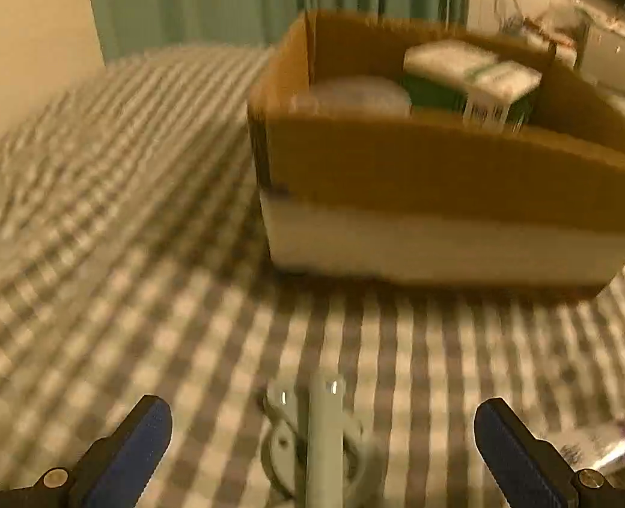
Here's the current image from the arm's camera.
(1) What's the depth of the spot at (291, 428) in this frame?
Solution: 135 mm.
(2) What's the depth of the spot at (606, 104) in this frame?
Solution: 178 mm.
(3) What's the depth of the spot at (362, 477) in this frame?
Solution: 118 mm.
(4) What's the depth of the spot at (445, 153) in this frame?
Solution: 125 mm.
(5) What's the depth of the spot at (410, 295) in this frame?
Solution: 196 mm.
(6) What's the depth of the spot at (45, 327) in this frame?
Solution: 158 mm.
